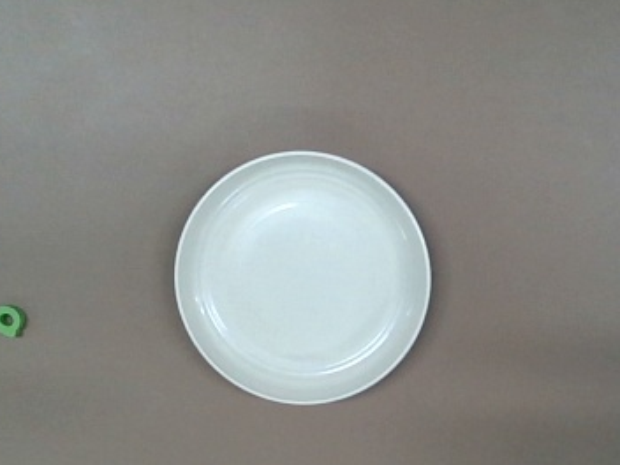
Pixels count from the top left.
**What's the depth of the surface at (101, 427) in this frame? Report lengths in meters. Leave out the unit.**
0.578

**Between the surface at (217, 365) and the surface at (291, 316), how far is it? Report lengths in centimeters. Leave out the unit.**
7.1

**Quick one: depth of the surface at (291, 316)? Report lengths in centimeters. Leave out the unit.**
55.0

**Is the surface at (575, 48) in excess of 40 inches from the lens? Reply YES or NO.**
NO

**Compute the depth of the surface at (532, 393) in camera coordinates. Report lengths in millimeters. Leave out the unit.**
542

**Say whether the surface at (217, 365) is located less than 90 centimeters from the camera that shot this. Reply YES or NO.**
YES

